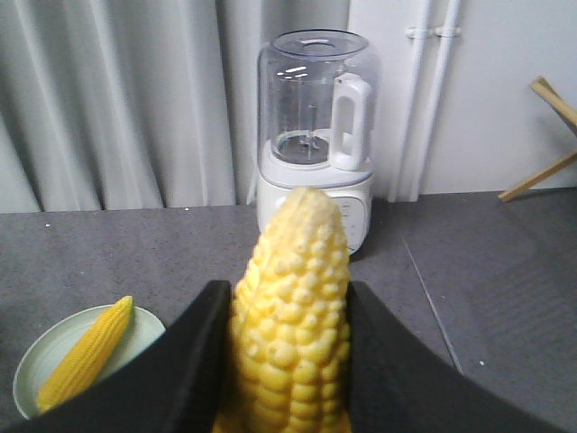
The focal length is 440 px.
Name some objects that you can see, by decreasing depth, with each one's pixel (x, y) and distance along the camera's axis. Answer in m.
white pipe: [251, 198]; 0.938 m
gray curtain: [105, 104]; 0.834 m
white pipe: [448, 32]; 0.719 m
white pipe: [420, 32]; 0.716 m
light green plate: [37, 363]; 0.614 m

